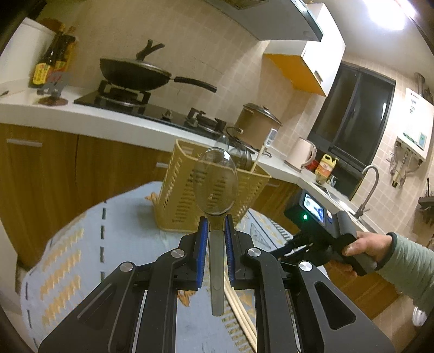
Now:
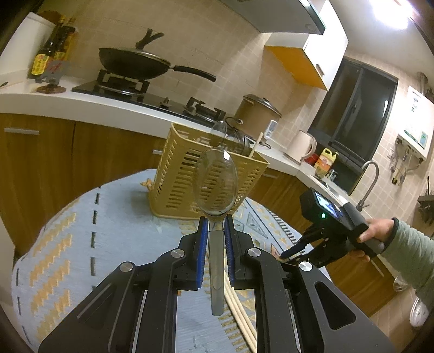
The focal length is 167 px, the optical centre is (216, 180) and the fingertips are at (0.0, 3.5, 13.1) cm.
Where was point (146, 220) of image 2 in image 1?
[153, 234]
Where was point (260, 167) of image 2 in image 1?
[262, 181]
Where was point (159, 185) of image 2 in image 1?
[164, 199]
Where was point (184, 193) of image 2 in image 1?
[189, 207]
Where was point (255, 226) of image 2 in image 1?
[257, 236]
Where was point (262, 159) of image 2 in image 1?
[264, 172]
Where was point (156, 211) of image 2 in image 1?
[162, 226]
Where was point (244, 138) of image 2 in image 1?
[245, 150]
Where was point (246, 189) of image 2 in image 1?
[249, 201]
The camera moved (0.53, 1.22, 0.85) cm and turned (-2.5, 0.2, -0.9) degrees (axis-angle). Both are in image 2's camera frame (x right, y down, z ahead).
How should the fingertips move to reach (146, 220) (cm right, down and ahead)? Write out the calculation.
In image 1: (153, 234)
Lens distortion: small
With the camera's turn undone = (153, 234) rotated by (2.5, -0.2, 0.9) degrees = (152, 225)
Disparity in x = 152 − 146 = 6 px, too small to triangulate
Depth ≈ 24.5 cm
Right of the camera ≈ -11.2 cm
Down from the camera ≈ 6.4 cm
Offset = (right, down, depth) − fingertips = (-11.2, 6.4, 24.5) − (0.0, 3.5, 13.1) = (-11.2, 2.9, 11.4) cm
Is that point where the fingertips would close? no
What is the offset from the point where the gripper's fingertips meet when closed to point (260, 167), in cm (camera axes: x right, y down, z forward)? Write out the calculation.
In image 1: (262, 181)
Lens distortion: small
With the camera's turn undone = (262, 181) rotated by (2.5, -0.2, 0.9) degrees = (261, 174)
Disparity in y = 174 − 167 = 7 px, too small to triangulate
Depth ≈ 29.4 cm
Right of the camera = (x − centre x) × depth / focal length = (260 − 216) × 29.4 / 167 = 7.7 cm
Down from the camera = (y − centre y) × depth / focal length = (167 − 180) × 29.4 / 167 = -2.3 cm
Offset = (right, down, depth) − fingertips = (7.7, -2.3, 29.4) − (0.0, 3.5, 13.1) = (7.7, -5.8, 16.3) cm
Is that point where the fingertips would close? no
